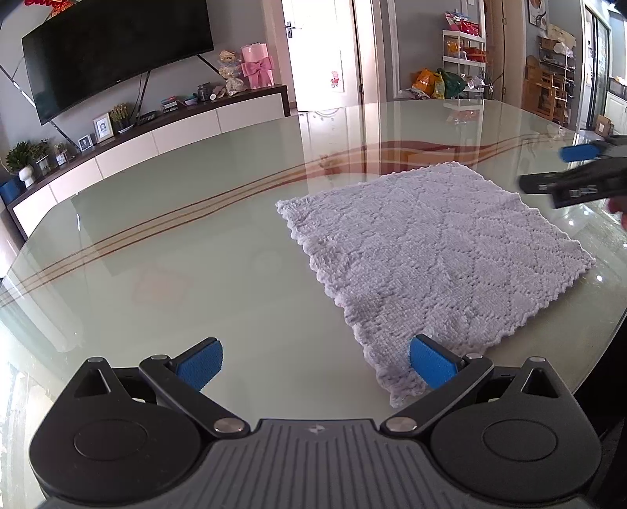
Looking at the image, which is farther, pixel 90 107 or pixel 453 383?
pixel 90 107

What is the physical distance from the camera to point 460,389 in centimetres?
7.1

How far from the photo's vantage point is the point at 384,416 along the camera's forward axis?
0.427 feet

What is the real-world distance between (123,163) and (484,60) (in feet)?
9.214

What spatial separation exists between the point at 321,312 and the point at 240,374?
6.3 centimetres

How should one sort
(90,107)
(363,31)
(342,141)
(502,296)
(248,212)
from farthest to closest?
(363,31), (90,107), (342,141), (248,212), (502,296)

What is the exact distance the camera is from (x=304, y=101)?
251.7 centimetres

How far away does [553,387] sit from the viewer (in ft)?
0.199

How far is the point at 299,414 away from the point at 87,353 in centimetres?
17.4

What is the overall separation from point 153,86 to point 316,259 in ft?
6.089

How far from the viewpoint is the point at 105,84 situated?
1.099 metres

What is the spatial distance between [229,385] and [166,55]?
1.837m

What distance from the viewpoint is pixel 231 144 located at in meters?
0.479

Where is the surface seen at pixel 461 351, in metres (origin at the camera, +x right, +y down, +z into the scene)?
(0.081, 0.045, 0.147)

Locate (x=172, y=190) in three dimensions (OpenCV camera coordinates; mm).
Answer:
(-200, -113, 364)

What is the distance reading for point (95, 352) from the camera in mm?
172

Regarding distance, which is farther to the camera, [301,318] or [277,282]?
[277,282]

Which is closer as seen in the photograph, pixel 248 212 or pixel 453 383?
pixel 453 383

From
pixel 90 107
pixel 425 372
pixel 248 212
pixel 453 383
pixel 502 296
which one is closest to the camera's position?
pixel 453 383

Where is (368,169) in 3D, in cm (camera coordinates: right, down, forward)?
(6.2, -12.2, 33.2)

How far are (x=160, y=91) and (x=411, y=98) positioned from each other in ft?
6.063

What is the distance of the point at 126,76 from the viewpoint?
1.136 meters

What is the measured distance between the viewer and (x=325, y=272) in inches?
8.06
